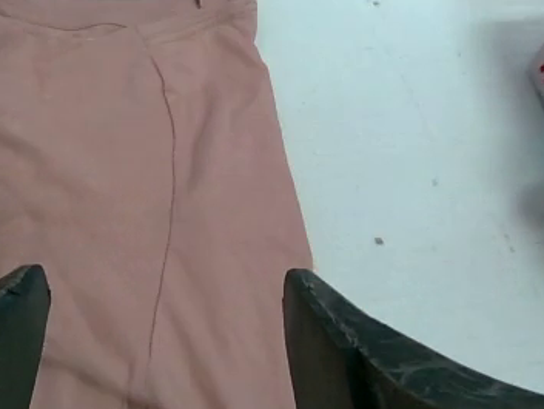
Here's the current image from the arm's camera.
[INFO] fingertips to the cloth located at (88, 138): 228 mm.
